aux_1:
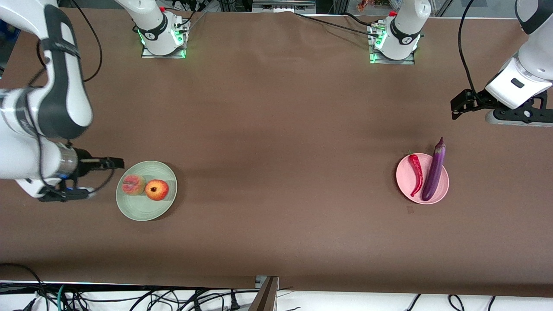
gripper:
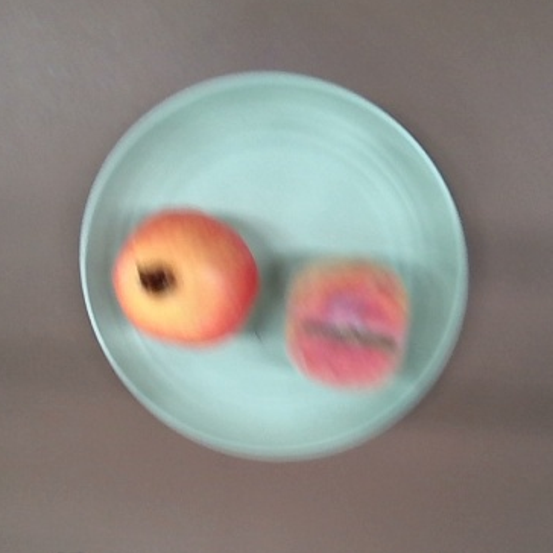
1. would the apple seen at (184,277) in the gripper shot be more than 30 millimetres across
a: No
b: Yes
b
